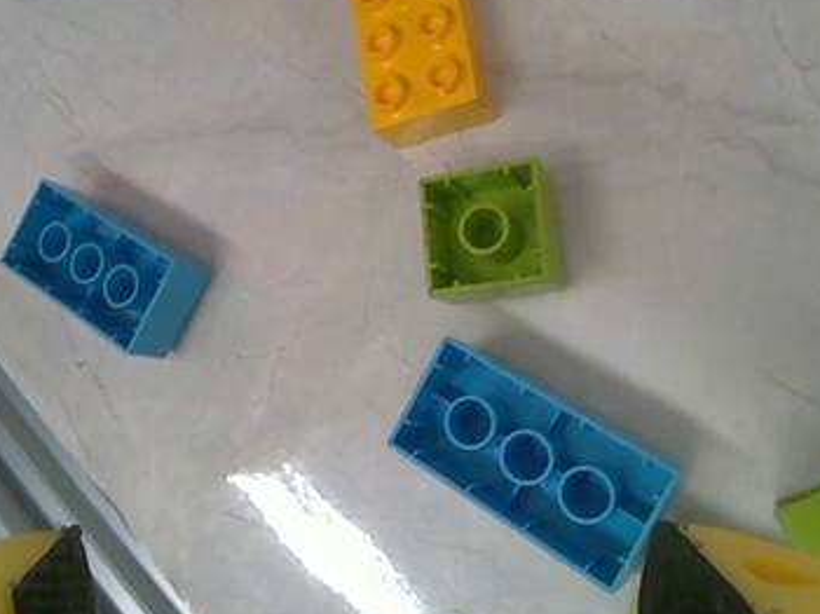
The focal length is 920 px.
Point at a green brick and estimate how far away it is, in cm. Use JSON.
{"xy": [490, 230], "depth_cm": 24.1}
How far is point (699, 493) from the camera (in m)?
0.221
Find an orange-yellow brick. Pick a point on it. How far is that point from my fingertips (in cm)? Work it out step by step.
Where the fingertips would meet: pixel (364, 578), depth ≈ 9.3 cm
Orange-yellow brick: pixel (425, 45), depth ≈ 25.7 cm
Forward = object depth − fingertip depth = 25.7 − 9.3 = 16.4 cm
Right of the fingertips ≈ 2.0 cm
Down from the fingertips ≈ -8.7 cm
Straight-line distance = √(forward² + right² + down²) = √(16.4² + 2.0² + (-8.7)²) = 18.7 cm
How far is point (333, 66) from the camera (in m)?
0.290
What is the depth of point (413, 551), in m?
0.247
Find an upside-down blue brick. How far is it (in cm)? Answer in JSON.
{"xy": [530, 462], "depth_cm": 22.1}
